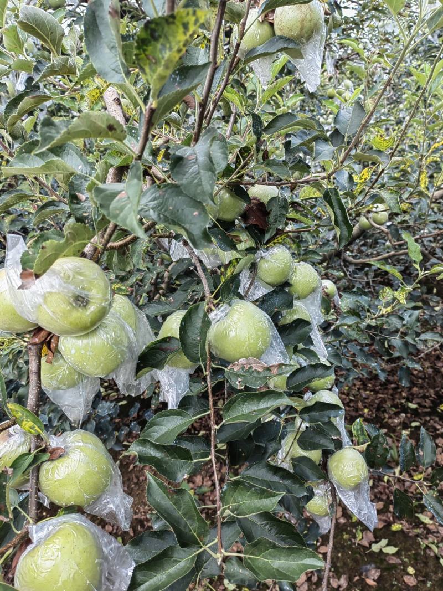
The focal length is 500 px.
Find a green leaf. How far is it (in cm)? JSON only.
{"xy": [165, 45], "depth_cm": 37.5}
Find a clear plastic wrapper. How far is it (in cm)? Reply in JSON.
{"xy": [58, 292], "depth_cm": 54.3}
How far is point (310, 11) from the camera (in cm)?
65.8
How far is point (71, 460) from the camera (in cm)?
64.0
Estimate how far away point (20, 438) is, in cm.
68.2
